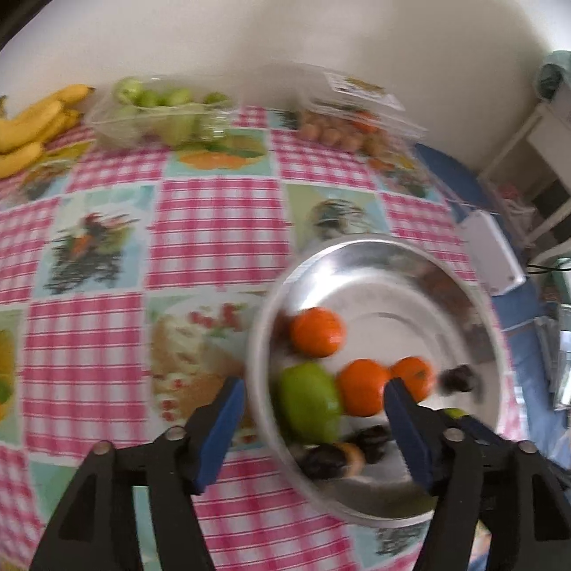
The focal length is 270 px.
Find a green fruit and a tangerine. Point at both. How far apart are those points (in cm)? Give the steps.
Green fruit: at (308, 393), depth ≈ 15.4 cm
Tangerine: at (362, 383), depth ≈ 16.0 cm
Difference across the image ≈ 3.4 cm
Depth difference = 16.0 - 15.4 = 0.6 cm
Total distance = sqrt(difference across the image^2 + depth difference^2) = sqrt(3.4^2 + 0.6^2) = 3.5 cm
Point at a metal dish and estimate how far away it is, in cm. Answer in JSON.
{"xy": [400, 304], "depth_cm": 23.7}
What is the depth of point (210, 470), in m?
0.066
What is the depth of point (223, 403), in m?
0.088
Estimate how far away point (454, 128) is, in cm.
39.6
